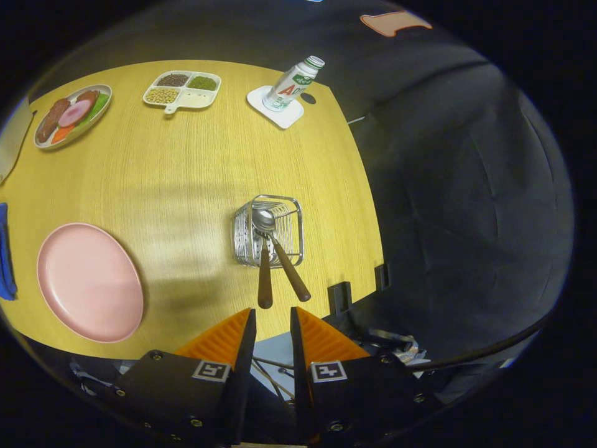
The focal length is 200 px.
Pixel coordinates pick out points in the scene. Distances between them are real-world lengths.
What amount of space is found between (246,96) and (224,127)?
153 mm

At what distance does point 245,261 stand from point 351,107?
830 mm

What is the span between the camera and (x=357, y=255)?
495 mm

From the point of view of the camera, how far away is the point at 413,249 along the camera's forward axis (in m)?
0.789

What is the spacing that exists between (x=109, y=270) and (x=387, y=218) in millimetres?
941

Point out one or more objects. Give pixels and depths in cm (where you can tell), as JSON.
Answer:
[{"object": "pink plate", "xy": [89, 281]}, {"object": "wire cutlery holder", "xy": [269, 230]}, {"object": "bottle", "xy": [291, 83], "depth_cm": 33.8}, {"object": "table", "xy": [175, 186], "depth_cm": 28.9}, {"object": "fork", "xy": [289, 274]}]

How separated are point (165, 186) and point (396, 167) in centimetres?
78.6

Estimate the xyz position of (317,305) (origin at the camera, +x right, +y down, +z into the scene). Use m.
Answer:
(0.043, 0.195, 0.397)

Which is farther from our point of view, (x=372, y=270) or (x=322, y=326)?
(x=372, y=270)

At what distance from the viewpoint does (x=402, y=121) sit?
621 mm

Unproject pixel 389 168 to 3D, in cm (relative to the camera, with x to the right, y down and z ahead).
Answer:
(37.9, -26.1, 75.7)

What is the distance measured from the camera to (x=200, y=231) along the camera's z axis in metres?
0.300

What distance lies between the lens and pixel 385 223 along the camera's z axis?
2.829ft

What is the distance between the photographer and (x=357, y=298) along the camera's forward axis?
0.469m

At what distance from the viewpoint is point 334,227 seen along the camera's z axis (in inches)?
18.36

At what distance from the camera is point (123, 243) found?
0.223m

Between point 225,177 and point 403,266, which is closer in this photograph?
point 225,177
